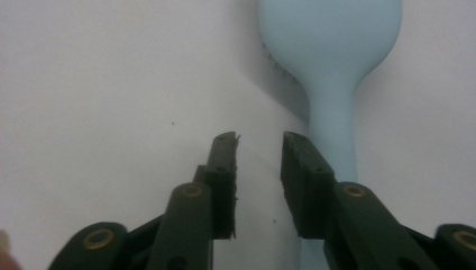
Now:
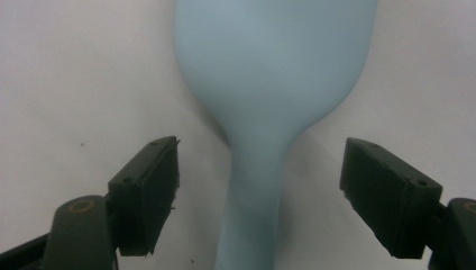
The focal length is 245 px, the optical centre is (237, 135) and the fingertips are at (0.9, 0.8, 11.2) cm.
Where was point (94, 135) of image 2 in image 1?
[183, 114]
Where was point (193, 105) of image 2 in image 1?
[263, 82]
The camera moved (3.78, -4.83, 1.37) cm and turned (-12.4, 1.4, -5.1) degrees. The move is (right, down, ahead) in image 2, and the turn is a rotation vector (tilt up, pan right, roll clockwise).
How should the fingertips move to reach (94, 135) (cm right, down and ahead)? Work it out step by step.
Match in image 1: (183, 114)
Lens distortion: small
Without the rotation = (183, 114) rotated by (12.4, -1.4, 5.1) degrees = (179, 53)
Shift in x = 179 − 94 = 85 px
Pixels from centre = 179 − 237 = -58 px
Depth = (focal length × move right − pixels from centre × move ahead) / shift = (245 × 3.78 − (-58) × 1.37) / 85 = (926.1 − (-79.46)) / 85 = 1005.56 / 85 = 11.8 cm
Right of the camera = (x − centre x) × depth / focal length = (94 − 237) × 11.8 / 245 = -6.9 cm
Down from the camera = (y − centre y) × depth / focal length = (135 − 135) × 11.8 / 245 = 0.0 cm
From the fingertips = (right, down, depth) − fingertips = (-6.9, 0.0, 11.8) − (0.9, 0.8, 11.2) = (-7.8, -0.8, 0.6) cm
Between the fingers? no
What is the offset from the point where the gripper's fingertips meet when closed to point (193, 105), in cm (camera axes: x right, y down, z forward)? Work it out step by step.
Match in image 1: (263, 82)
Lens distortion: small
Without the rotation = (263, 82) rotated by (12.4, -1.4, 5.1) degrees = (266, 26)
Shift in y = 26 − 105 = -79 px
Pixels from centre = 26 − 135 = -109 px
Depth = (focal length × move down − pixels from centre × move ahead) / shift = (245 × (-4.83) − (-109) × 1.37) / (-79) = (-1183.35 − (-149.33)) / (-79) = -1034.02 / (-79) = 13.1 cm
Right of the camera = (x − centre x) × depth / focal length = (193 − 237) × 13.1 / 245 = -2.4 cm
Down from the camera = (y − centre y) × depth / focal length = (105 − 135) × 13.1 / 245 = -1.6 cm
From the fingertips = (right, down, depth) − fingertips = (-2.4, -1.6, 13.1) − (0.9, 0.8, 11.2) = (-3.3, -2.4, 1.9) cm
Between the fingers? no
